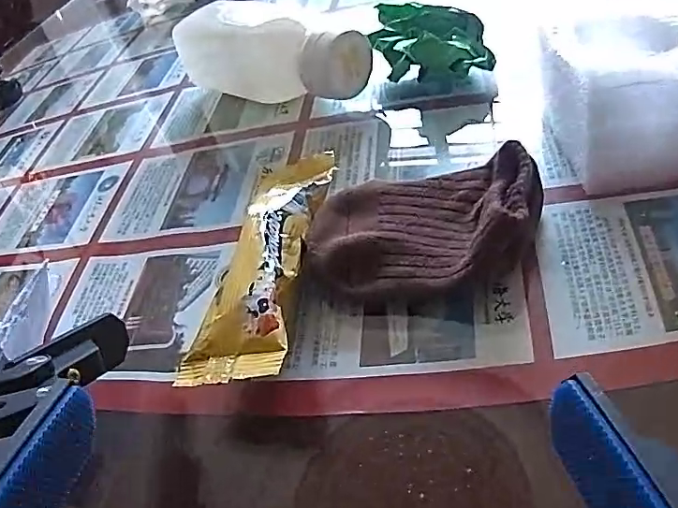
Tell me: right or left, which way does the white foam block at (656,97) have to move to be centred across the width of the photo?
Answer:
left
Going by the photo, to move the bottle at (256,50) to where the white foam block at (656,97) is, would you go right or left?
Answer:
right
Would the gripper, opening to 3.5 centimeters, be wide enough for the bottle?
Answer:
no
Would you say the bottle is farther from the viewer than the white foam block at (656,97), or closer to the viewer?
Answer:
farther
